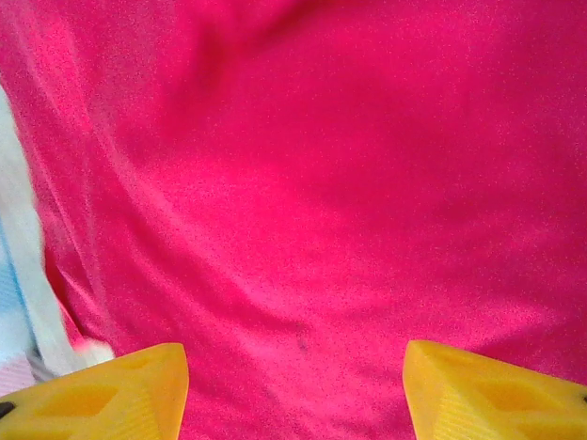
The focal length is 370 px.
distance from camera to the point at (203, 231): 244 mm.
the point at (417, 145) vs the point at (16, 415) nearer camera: The point at (16, 415).
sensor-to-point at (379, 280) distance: 187 mm.
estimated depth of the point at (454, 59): 151 mm.
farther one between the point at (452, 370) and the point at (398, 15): The point at (398, 15).
